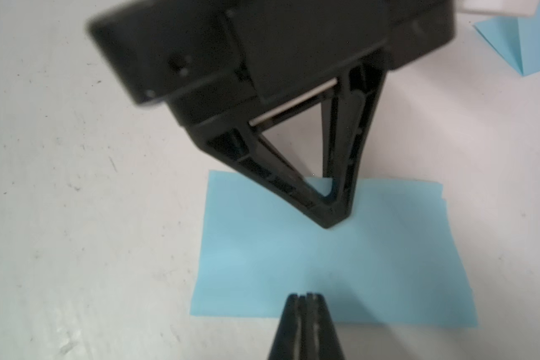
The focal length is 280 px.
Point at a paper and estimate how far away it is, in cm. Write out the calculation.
Location: (382, 264)
Endpoints: (202, 243), (458, 255)
Apparent size = sqrt((458 - 202)^2 + (255 - 243)^2) = 256 px
Actual size: about 12.1 cm
Distance = focal length * actual size / apparent size = 280 * 12.1 / 256 = 13.2 cm
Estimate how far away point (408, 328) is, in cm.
11.8
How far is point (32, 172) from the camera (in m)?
0.136
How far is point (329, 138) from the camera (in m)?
0.121
